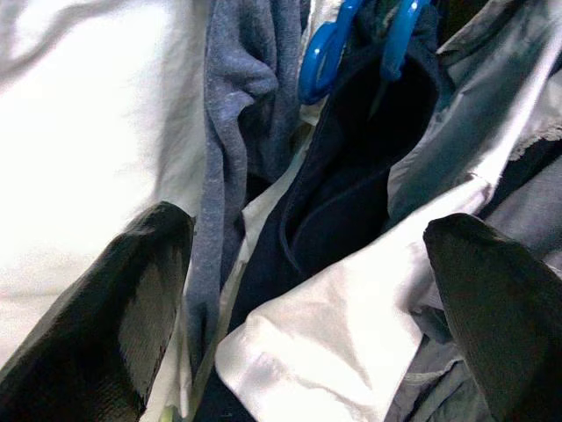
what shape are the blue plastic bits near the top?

rounded loops

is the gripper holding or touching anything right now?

The fingers are open with fabric around and between them, but nothing looks clearly gripped.

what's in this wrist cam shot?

A close-up of a jumble of white, grey-blue and dark navy fabric, with two dark gripper fingers at the lower edges and blue plastic loops at the top.

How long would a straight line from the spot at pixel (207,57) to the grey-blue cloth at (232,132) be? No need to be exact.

Approx. 4cm.

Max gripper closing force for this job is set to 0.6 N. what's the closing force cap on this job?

0.6 N

